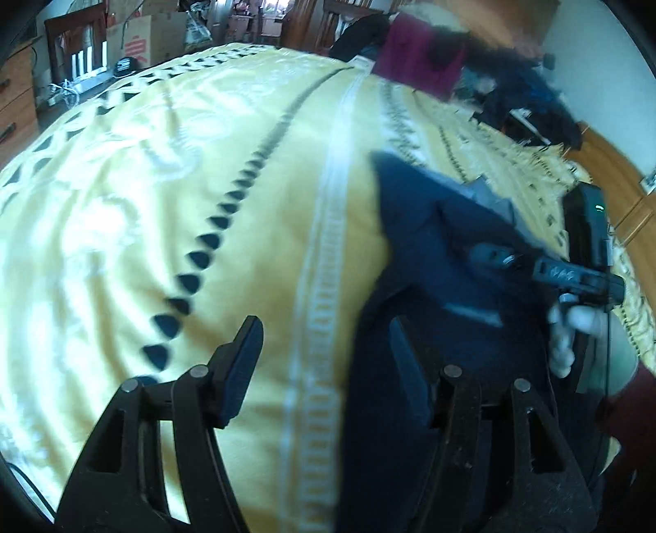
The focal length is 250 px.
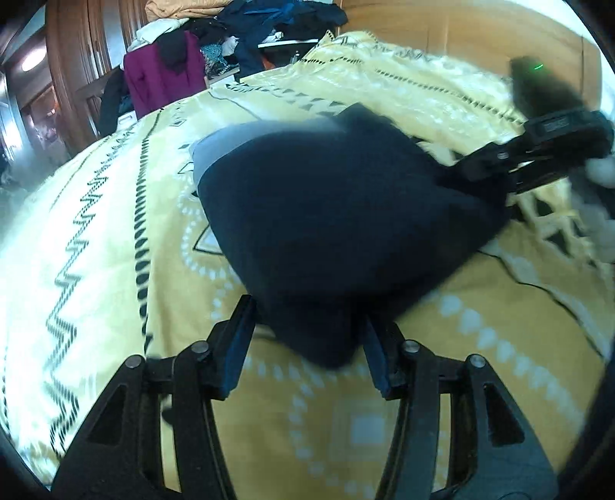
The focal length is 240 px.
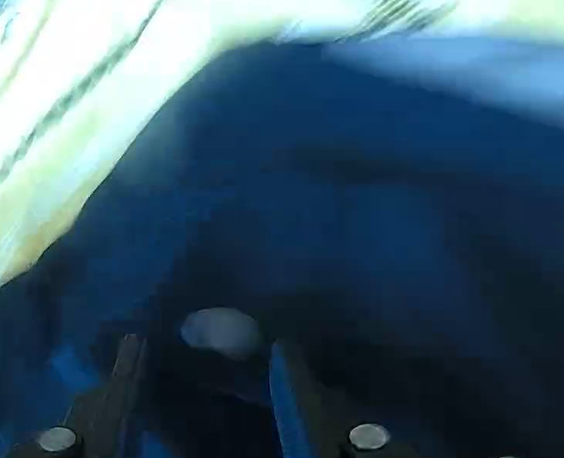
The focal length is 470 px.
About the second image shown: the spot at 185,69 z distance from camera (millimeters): 919
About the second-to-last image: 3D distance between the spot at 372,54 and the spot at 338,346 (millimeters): 940
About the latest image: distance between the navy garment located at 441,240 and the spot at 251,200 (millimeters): 63
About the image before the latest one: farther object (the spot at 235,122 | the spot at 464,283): spot at 235,122
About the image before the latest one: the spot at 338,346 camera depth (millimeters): 119
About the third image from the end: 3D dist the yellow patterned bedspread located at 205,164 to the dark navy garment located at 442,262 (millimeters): 238
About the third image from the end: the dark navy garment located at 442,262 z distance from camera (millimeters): 205
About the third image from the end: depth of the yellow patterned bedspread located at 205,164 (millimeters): 207
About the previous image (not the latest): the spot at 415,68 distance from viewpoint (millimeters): 503
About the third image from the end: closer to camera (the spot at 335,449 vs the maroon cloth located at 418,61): spot at 335,449
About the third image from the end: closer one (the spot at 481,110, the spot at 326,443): spot at 326,443
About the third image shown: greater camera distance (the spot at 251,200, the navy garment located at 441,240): spot at 251,200
